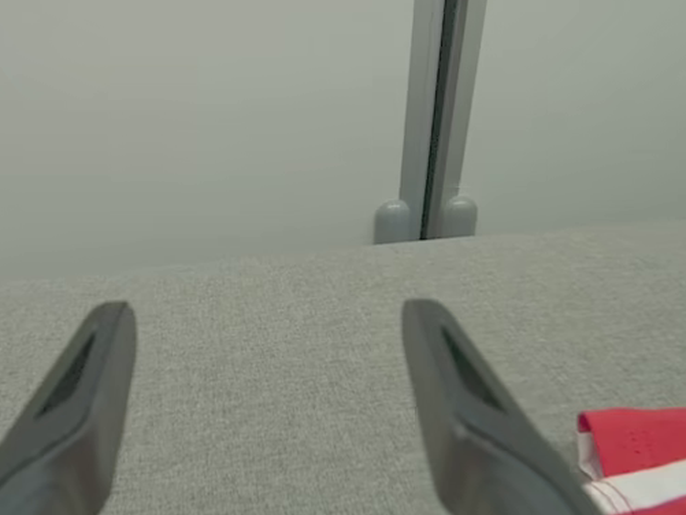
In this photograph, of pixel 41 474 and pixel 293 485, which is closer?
pixel 41 474

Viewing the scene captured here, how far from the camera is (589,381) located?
0.290m

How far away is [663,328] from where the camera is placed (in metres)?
0.328

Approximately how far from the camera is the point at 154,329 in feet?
1.072

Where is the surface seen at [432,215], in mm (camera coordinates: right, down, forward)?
(101, -48, 790)

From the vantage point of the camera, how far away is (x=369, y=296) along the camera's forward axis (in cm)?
35.6

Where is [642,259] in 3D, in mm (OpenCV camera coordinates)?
(169, 1, 396)

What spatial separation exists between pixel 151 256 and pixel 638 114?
1.808 feet

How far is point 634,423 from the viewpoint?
240 mm

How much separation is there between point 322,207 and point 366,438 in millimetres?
498

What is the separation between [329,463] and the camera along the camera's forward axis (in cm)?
24.6

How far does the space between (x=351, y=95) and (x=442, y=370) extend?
0.617 m

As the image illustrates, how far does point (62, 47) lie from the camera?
597 mm

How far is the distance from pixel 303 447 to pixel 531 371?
107 millimetres

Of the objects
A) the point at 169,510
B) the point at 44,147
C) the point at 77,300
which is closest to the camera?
the point at 169,510

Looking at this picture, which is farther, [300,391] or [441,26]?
[441,26]

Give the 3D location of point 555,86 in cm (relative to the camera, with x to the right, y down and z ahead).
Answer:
(21.8, -17.7, 72.0)

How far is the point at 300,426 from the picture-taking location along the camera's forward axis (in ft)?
0.861

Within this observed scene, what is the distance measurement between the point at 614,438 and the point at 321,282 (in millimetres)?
178

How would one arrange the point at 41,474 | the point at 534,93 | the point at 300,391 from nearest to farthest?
the point at 41,474 < the point at 300,391 < the point at 534,93

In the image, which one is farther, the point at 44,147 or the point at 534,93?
the point at 534,93

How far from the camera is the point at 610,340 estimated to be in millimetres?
316

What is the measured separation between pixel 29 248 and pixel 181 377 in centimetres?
47.9
